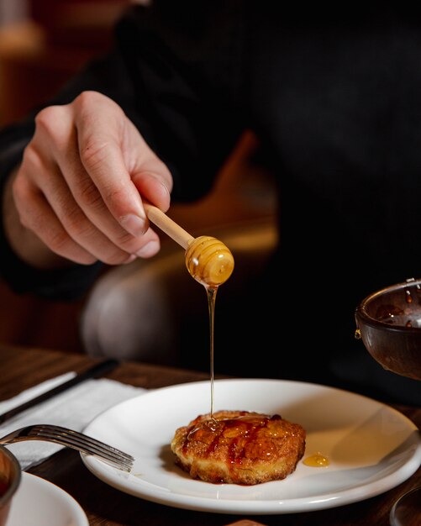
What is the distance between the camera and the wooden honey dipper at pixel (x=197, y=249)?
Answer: About 689 millimetres
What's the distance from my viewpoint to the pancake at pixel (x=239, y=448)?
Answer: About 678 millimetres
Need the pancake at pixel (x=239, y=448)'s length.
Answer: About 78 millimetres
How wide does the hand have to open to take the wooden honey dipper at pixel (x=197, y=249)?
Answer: About 23 millimetres
